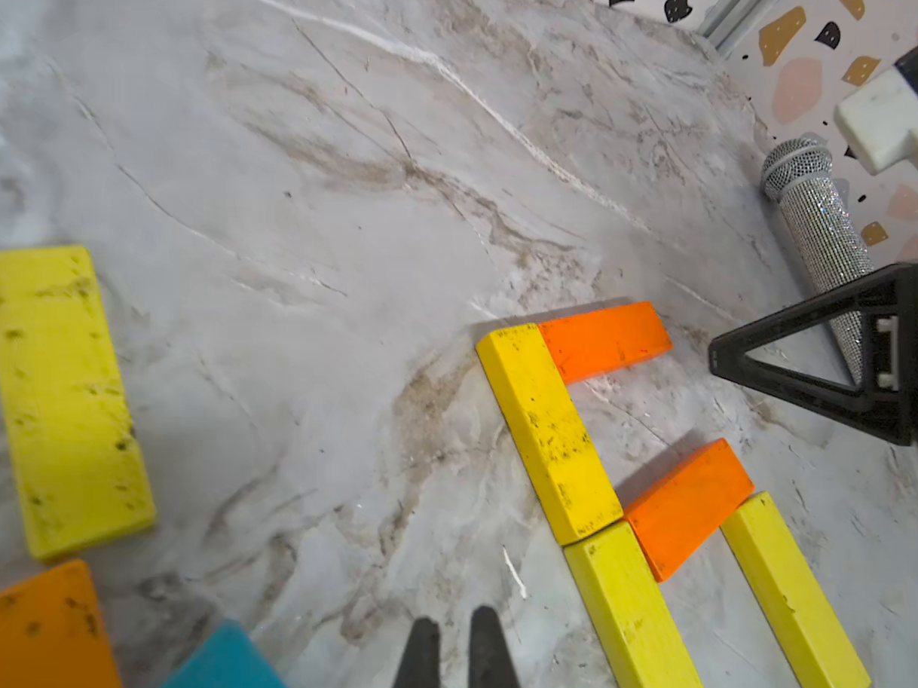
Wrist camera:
How long is it, the yellow block @ column 80, row 477?
=> 90 mm.
Give me the depth of the silver glitter microphone.
=> 415 mm.
Say how far the yellow block @ column 80, row 477 is from the silver glitter microphone @ column 799, row 188.
=> 507 mm.
